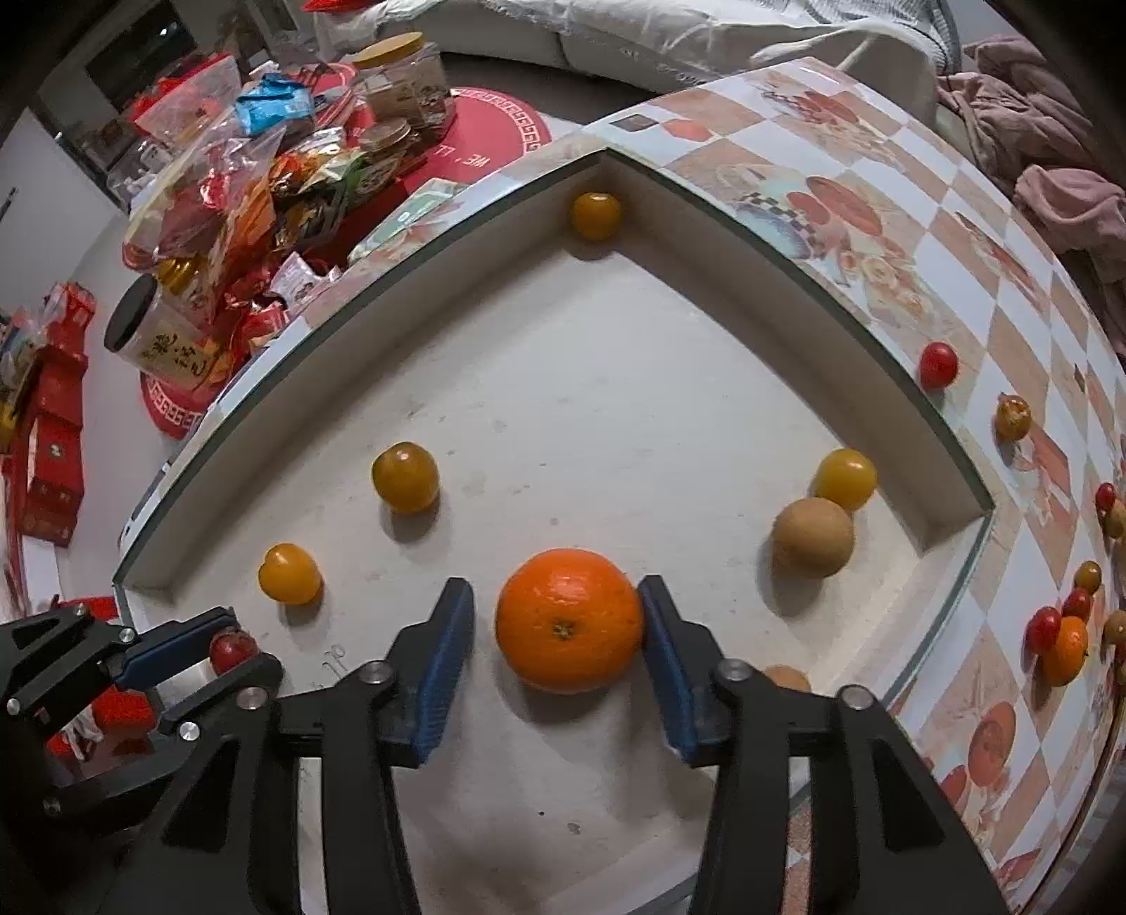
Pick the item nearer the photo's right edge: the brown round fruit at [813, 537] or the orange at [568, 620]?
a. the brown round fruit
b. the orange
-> a.
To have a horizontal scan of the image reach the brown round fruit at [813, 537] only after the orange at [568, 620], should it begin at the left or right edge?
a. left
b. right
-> a.
